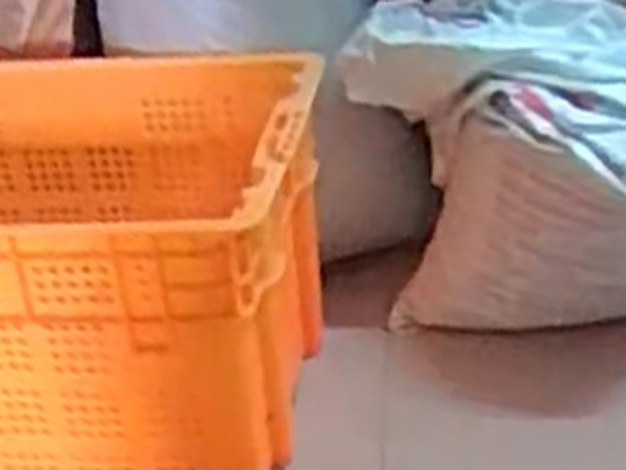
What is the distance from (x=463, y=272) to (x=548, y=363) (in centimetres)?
16.4

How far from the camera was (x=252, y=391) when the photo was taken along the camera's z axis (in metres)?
1.228

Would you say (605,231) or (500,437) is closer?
(605,231)

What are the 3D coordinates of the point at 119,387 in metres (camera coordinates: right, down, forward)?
(-0.175, 0.138, 1.256)

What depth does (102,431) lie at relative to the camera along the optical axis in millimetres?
1294

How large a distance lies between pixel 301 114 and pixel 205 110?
0.141 meters

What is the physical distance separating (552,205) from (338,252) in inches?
14.31

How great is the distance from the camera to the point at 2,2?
1.626 metres

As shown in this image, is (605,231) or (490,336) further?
(490,336)

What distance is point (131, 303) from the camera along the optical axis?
1191 mm

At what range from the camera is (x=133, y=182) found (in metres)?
1.553

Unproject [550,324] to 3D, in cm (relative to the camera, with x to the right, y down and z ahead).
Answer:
(26.9, 10.1, 154.4)

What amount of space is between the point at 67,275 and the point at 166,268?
0.308ft

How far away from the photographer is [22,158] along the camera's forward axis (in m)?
1.579

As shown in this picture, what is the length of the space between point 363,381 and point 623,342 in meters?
0.336

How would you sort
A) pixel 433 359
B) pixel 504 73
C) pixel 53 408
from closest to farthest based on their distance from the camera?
1. pixel 53 408
2. pixel 504 73
3. pixel 433 359

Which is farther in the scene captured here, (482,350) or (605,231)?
(482,350)

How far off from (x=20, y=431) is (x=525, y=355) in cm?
59.8

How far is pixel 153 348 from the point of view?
1.216 meters

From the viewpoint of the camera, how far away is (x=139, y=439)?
4.232 ft

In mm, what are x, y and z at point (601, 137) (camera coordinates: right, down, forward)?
(290, -98, 1377)

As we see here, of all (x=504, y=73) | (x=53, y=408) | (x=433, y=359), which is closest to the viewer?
(x=53, y=408)

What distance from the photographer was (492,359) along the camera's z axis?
5.290 feet
